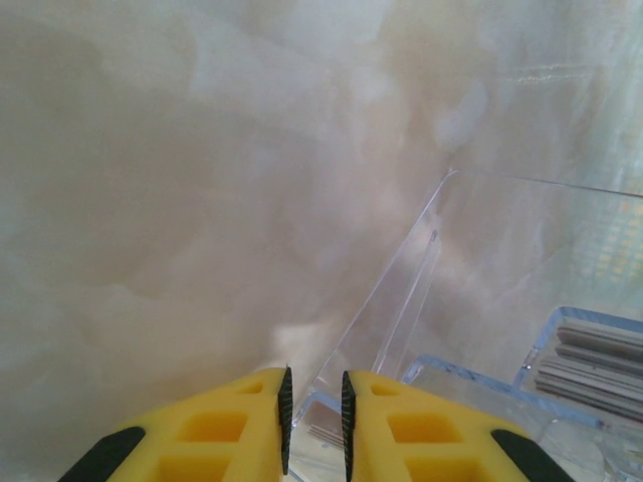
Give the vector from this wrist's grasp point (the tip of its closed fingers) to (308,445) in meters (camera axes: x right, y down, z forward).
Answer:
(-0.003, 0.027, 0.027)

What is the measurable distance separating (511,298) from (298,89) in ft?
0.474

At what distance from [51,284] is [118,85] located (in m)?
0.035

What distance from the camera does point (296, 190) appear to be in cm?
9.1

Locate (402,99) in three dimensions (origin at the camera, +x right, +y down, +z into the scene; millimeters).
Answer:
(23, -38, 103)

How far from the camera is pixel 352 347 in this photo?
0.120 meters

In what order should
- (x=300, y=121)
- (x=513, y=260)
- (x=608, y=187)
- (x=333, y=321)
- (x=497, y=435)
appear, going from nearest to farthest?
1. (x=497, y=435)
2. (x=300, y=121)
3. (x=333, y=321)
4. (x=513, y=260)
5. (x=608, y=187)

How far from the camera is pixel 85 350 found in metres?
0.073

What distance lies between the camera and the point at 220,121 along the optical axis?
76 millimetres

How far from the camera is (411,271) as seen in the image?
0.415 ft

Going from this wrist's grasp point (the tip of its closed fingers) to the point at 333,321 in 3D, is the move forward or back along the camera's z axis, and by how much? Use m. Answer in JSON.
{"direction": "forward", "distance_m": 0.017}

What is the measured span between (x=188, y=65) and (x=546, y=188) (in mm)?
156

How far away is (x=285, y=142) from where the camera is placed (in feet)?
0.281

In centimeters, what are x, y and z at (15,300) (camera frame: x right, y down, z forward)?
(-4.9, 0.9, 6.4)

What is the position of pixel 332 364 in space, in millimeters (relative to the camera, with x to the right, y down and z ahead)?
(5, 35, 116)

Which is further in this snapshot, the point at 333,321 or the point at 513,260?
the point at 513,260

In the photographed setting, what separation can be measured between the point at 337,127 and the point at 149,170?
4.4cm

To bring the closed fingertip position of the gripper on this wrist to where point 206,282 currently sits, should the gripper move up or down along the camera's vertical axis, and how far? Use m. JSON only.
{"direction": "up", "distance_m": 0.026}

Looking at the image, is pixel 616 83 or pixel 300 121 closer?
pixel 300 121

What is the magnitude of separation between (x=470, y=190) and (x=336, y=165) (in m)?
0.061

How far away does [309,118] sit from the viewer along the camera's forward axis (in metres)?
0.087

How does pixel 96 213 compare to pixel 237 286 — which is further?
pixel 237 286

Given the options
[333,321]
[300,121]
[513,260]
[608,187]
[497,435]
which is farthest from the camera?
[608,187]

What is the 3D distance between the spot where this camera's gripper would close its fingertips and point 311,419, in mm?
30

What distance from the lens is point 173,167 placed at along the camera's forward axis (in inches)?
2.88

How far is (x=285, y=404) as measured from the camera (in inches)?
3.34
